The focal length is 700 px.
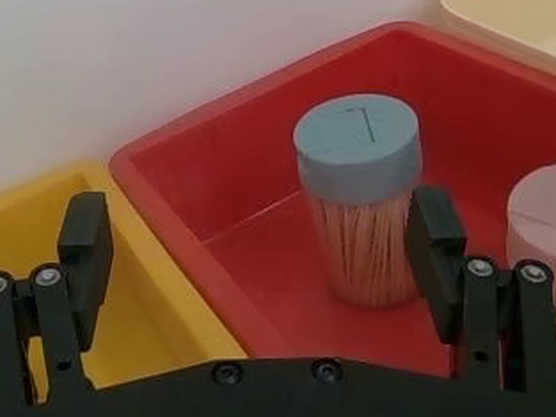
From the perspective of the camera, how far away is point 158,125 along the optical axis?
14.35 inches

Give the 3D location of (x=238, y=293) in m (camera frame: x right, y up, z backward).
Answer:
(-0.014, -0.029, -0.248)

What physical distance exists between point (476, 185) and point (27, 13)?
0.25 meters

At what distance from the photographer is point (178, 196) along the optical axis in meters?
0.36

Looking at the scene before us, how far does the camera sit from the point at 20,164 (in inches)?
13.24

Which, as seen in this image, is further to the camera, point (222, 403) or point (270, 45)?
point (270, 45)

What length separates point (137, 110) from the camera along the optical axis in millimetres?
355

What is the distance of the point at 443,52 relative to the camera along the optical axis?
0.37 meters

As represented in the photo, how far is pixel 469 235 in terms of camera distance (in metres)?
0.36

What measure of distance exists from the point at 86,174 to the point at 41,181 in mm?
23

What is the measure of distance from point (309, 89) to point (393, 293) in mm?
121

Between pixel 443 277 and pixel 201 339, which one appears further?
pixel 201 339

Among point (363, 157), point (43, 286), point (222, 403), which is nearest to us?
point (222, 403)

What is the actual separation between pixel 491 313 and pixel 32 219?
249mm

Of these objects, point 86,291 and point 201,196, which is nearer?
point 86,291

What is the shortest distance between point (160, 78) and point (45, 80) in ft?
0.19

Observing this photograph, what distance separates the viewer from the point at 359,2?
397 mm

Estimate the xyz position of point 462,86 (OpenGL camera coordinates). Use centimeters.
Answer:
(9.7, 6.5, -37.0)

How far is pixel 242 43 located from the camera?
1.209 ft

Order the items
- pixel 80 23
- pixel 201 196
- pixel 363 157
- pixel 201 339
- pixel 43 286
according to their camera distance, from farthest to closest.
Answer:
pixel 201 196, pixel 80 23, pixel 363 157, pixel 201 339, pixel 43 286

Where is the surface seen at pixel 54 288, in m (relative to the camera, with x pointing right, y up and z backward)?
(-0.046, -0.016, -0.144)

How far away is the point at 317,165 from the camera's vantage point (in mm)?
289

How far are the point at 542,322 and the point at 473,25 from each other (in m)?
0.27
